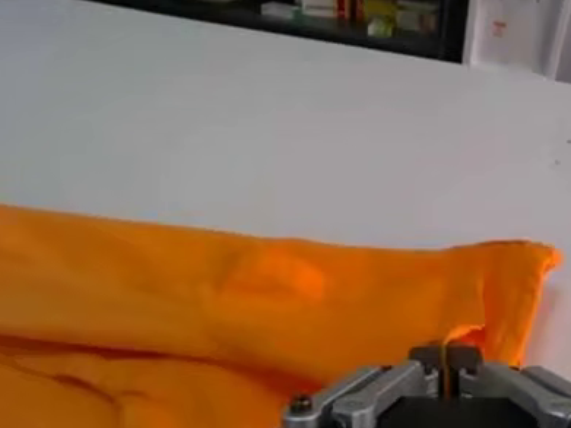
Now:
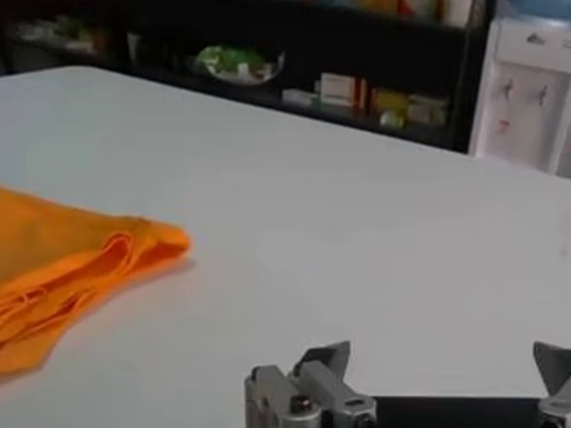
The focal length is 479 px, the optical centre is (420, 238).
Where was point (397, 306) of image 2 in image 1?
[388, 232]
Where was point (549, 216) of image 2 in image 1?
[544, 126]
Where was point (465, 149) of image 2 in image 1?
[458, 58]
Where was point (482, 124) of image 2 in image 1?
[476, 28]
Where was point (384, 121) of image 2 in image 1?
[372, 31]
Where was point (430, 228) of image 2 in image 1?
[419, 148]
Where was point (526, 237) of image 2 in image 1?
[519, 150]
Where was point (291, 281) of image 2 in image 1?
[278, 214]
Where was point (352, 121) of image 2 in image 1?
[336, 35]
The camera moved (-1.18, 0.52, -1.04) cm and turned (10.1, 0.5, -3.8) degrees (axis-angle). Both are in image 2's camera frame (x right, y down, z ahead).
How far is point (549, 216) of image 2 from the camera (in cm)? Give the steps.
Same point in image 1: (544, 126)
Lens distortion: small
Without the rotation = (544, 126) rotated by (-10.1, -0.5, 3.8) degrees = (541, 221)
Disparity in x = 541 - 549 = -8 px, too small to triangulate
Depth by eye ≈ 52.2 cm
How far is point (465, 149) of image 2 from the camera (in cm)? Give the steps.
Same point in image 1: (458, 58)
Lens distortion: small
Without the rotation = (458, 58) rotated by (-10.1, -0.5, 3.8) degrees = (461, 152)
Disparity in x = 461 - 465 = -4 px, too small to triangulate
Depth by eye ≈ 170.8 cm
